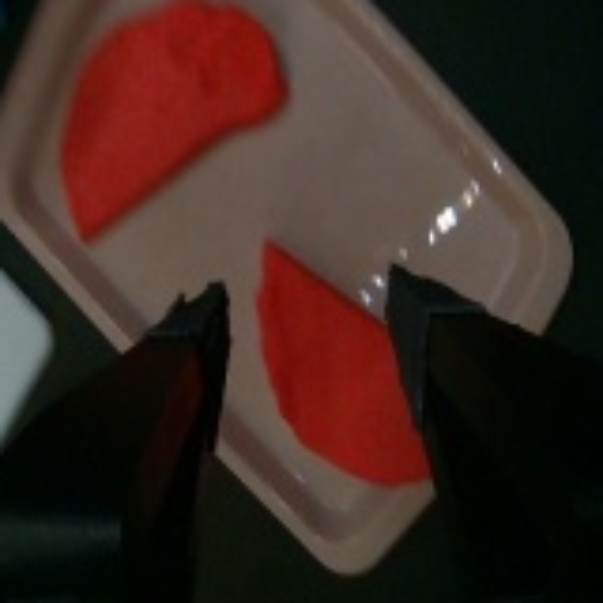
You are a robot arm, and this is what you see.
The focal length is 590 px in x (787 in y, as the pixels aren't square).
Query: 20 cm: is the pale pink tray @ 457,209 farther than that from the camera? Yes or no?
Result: yes
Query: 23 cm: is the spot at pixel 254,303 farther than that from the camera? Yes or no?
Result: yes
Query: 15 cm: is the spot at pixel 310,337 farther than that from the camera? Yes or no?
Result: yes
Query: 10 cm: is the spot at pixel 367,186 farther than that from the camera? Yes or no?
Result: yes
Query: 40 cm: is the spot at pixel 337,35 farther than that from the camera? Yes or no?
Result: no
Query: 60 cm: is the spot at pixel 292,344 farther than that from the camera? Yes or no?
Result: no
